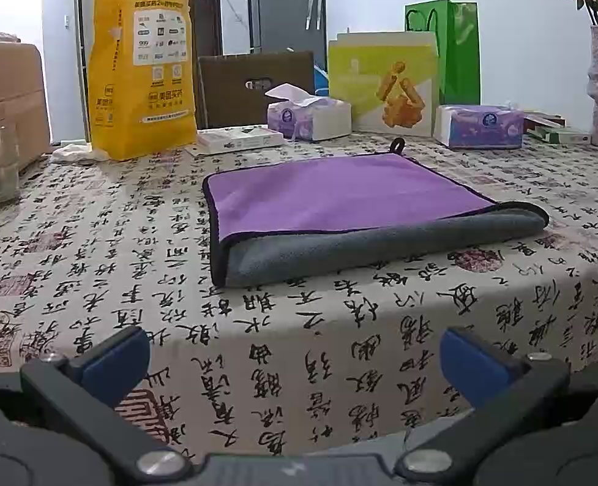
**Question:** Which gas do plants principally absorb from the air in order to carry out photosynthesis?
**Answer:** Plants principally absorb carbon dioxide from the air for photosynthesis.

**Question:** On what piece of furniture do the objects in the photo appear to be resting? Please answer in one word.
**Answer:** Table

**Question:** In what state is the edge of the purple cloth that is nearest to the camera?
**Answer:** The near edge is folded over, revealing the grey underside.

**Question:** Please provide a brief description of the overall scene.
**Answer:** A purple and grey cloth with dark edging lies on a surface covered by a pale fabric printed with dark Chinese characters. Behind it are a yellow bag, a green bag, tissue packs and several boxes. The dark jaws of a gripper with blue pads are visible in the foreground.

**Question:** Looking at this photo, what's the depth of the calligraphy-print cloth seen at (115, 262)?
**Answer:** ~0.361 metres.

